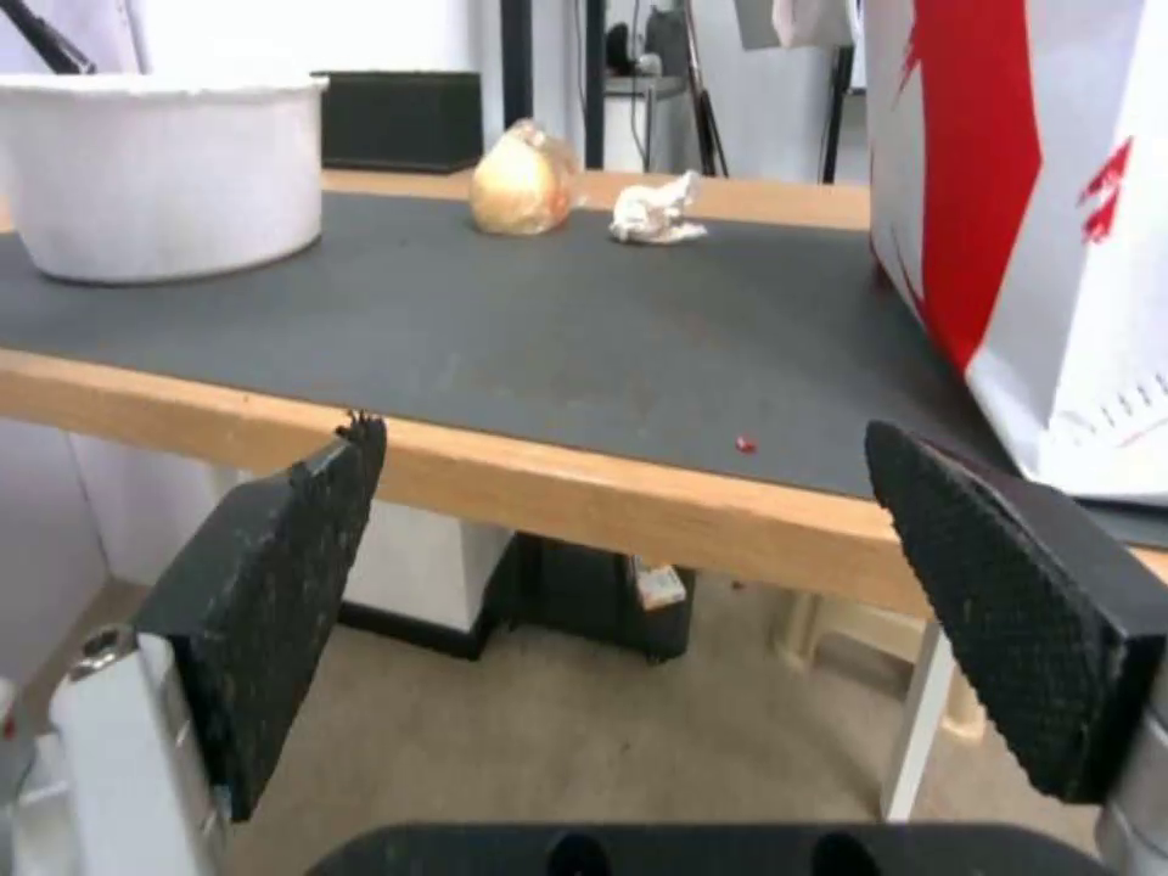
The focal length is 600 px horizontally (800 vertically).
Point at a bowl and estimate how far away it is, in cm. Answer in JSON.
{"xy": [158, 170], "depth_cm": 36.4}
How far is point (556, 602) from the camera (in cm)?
126.4
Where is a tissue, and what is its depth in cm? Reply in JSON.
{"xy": [657, 211], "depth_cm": 47.9}
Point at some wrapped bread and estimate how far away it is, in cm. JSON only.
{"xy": [523, 180], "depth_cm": 50.6}
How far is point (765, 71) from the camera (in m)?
2.685
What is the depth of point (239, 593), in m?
0.078
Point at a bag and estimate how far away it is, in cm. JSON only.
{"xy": [1034, 208], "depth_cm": 20.2}
